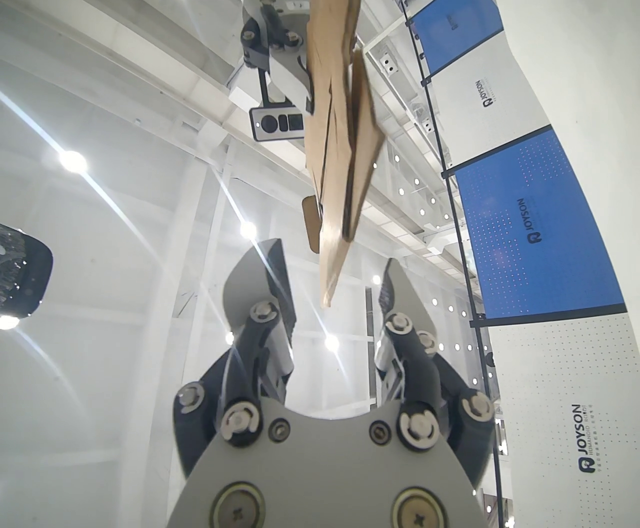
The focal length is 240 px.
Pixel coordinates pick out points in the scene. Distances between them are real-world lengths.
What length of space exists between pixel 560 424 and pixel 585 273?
99.1 centimetres

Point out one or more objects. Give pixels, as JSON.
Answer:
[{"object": "carton", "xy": [339, 150]}]

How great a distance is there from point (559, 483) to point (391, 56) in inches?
253.83

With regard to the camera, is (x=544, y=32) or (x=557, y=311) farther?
(x=557, y=311)

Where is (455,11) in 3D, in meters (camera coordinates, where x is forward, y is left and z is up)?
(2.854, -1.704, 3.374)

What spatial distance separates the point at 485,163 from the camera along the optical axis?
214.5 centimetres

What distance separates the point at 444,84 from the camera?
2722 millimetres

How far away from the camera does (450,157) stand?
252.1 cm

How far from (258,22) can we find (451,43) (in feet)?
13.22

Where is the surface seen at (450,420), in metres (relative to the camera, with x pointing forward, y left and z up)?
(0.068, -0.036, -0.046)

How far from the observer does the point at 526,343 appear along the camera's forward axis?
5.117 feet

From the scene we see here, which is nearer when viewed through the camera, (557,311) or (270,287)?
(270,287)

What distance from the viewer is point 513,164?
1.99m

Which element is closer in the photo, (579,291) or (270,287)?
(270,287)

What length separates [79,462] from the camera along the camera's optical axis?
2115 mm

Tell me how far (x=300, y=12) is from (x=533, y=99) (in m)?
3.00

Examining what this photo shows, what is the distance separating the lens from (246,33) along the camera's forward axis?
0.523ft

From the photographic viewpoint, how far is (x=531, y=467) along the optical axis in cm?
134.1
